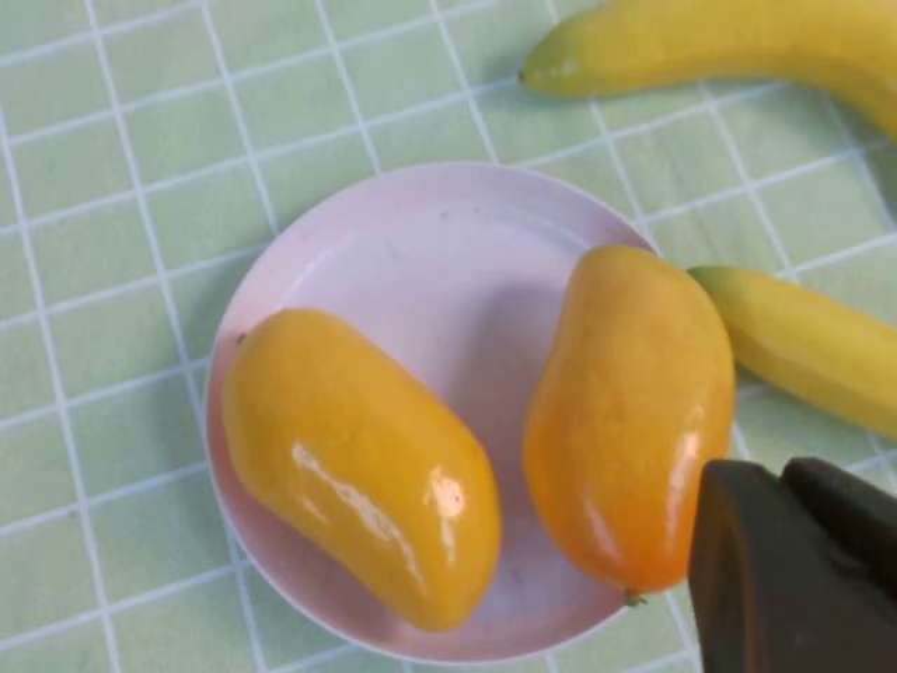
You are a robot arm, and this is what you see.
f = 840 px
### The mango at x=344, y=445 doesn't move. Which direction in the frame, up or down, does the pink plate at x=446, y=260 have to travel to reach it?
Down

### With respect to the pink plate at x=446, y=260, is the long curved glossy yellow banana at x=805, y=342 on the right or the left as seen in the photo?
Right

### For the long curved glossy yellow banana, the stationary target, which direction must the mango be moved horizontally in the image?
Right

